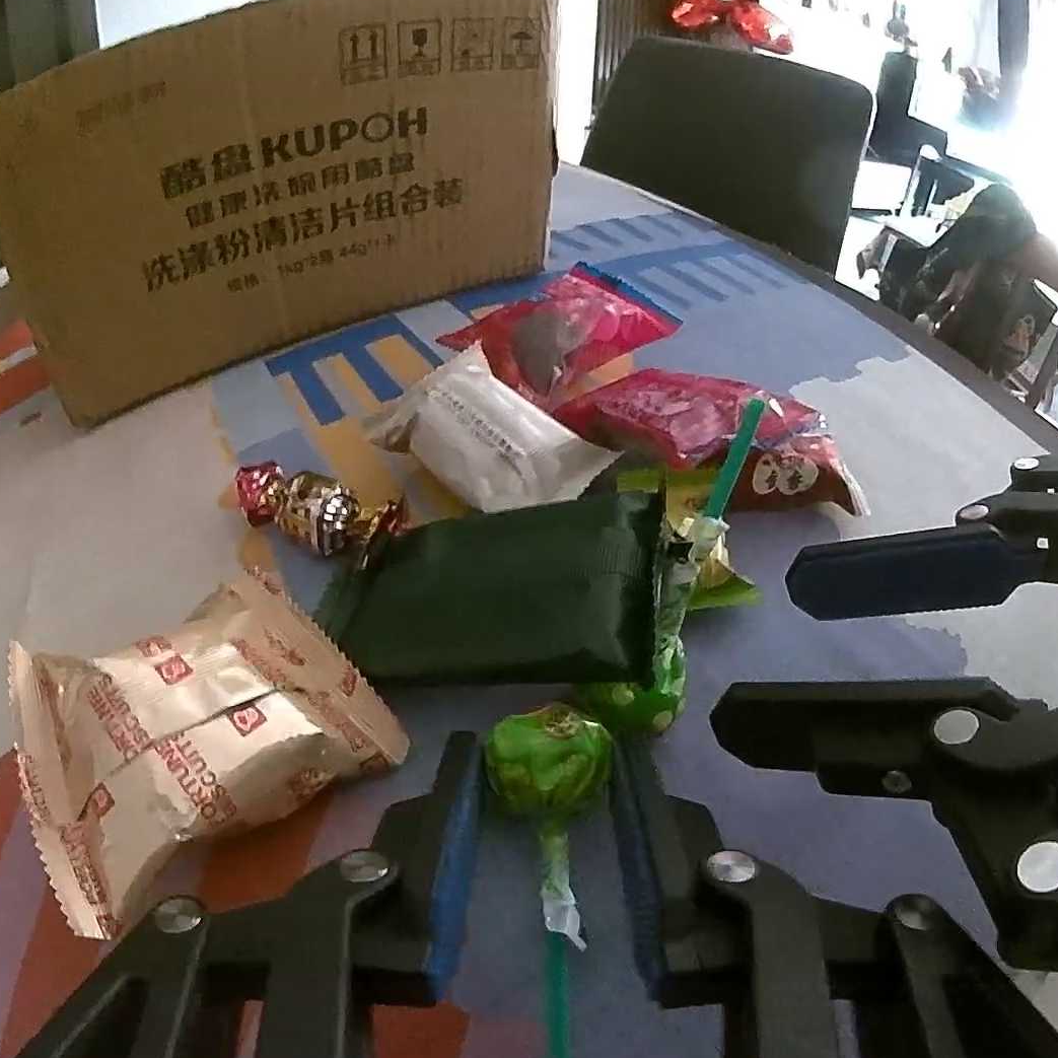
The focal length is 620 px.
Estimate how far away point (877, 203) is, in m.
2.503
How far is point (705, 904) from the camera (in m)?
0.074
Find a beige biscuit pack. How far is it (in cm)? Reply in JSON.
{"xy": [199, 735], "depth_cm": 10.0}
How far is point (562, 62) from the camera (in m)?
1.906
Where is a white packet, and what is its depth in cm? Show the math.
Position in the image: (493, 431)
Edge pixels: (450, 491), (524, 398)
Span in pixels = sqrt((524 - 450)^2 + (491 - 398)^2) = 119 px
Real span ≈ 3.3 cm
Depth = focal length * real span / span in pixels = 620 * 3.3 / 119 = 17.2 cm
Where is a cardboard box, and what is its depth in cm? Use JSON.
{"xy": [270, 208], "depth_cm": 18.2}
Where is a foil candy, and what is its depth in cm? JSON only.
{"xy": [315, 507], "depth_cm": 15.5}
